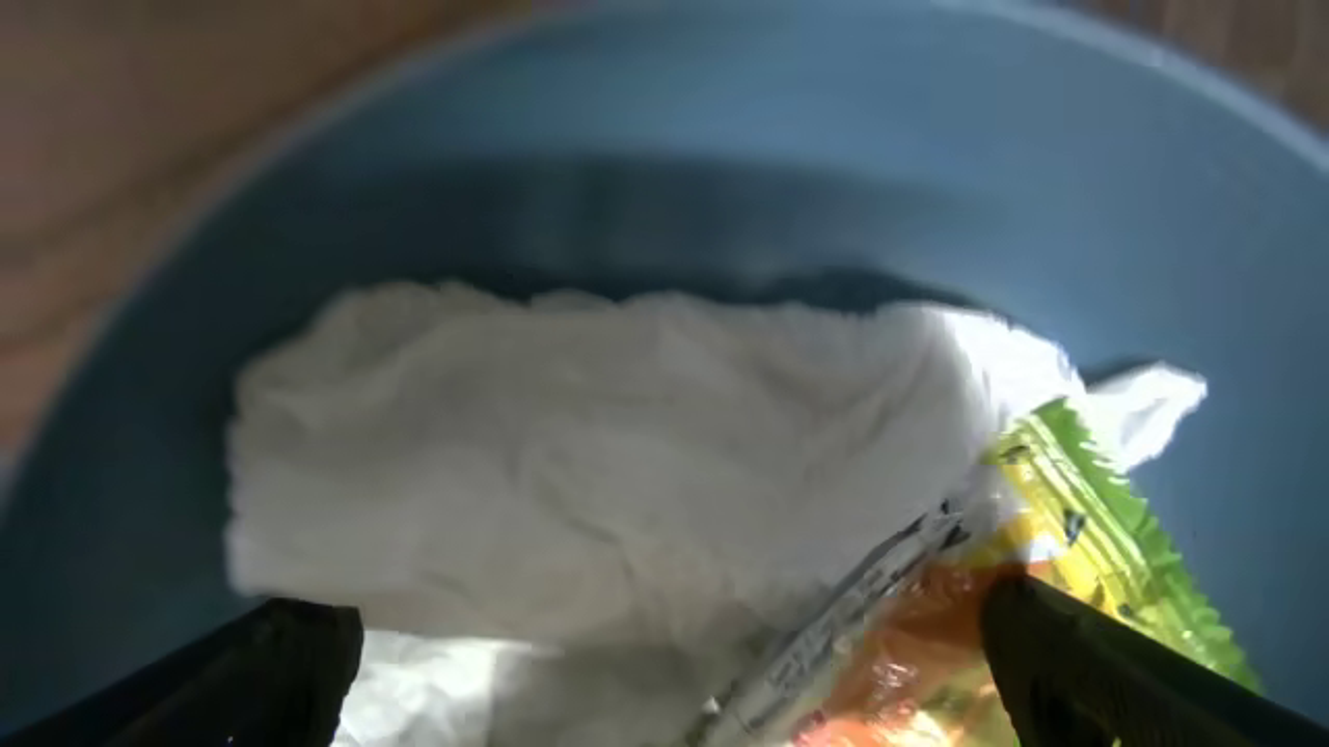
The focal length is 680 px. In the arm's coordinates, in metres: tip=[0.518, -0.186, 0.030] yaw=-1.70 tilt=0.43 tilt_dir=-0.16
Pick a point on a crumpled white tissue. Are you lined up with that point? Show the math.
Crumpled white tissue: pixel (603, 457)
Spot straight below the gripper: (662, 596)
Offset right in the image: about -0.009 m
Offset up in the image: about 0.021 m
Image right, in the arm's axes = (cos(yaw), sin(yaw)) = (cos(-1.70), sin(-1.70)) = (-0.129, -0.992)
Image up, in the arm's axes = (-sin(yaw), cos(yaw)) = (0.992, -0.129)
Move = offset right * image right + offset up * image up = -0.009 * (-0.129, -0.992) + 0.021 * (0.992, -0.129) = (0.022, 0.006) m
New position = tip + move = (0.518, -0.186) + (0.022, 0.006) = (0.540, -0.180) m
Distance to move = sqrt(0.022^2 + 0.006^2) = 0.023 m
Lined up (within 0.02 m)? 0.023 >= 0.02, so no
